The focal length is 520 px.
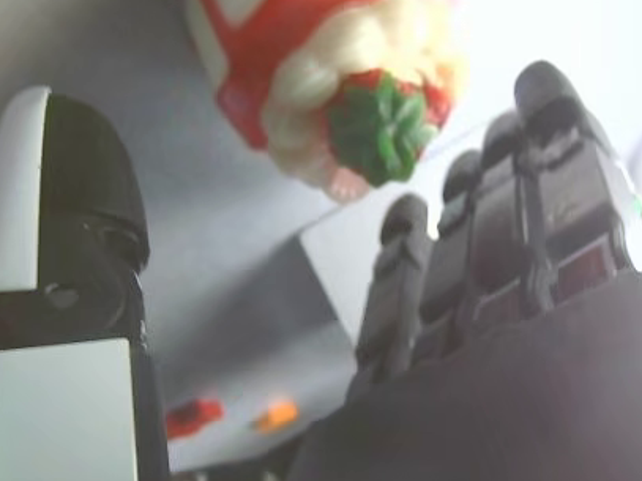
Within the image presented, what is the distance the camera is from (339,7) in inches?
4.24

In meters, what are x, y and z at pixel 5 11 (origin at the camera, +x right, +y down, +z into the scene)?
(-0.068, -0.049, 0.126)

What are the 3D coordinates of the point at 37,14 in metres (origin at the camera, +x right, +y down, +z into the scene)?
(-0.063, -0.050, 0.129)

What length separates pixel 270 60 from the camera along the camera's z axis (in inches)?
4.41

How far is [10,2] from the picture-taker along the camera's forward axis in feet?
0.409

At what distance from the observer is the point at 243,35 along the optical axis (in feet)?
0.367

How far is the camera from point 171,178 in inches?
7.75

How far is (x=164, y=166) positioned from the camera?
7.49 inches

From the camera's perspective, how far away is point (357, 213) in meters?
0.260

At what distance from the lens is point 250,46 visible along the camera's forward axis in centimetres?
11.2

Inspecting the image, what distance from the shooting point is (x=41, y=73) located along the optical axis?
143 millimetres

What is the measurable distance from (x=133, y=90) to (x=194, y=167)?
0.142 ft

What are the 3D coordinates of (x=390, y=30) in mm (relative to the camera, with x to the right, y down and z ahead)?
(14, -43, 108)
